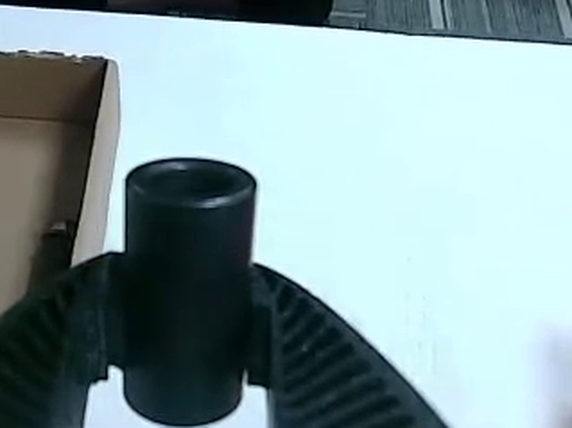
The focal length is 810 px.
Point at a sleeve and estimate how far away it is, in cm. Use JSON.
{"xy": [192, 221], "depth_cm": 12.9}
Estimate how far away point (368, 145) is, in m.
0.418
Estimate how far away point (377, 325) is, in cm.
36.3
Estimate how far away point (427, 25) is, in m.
1.335
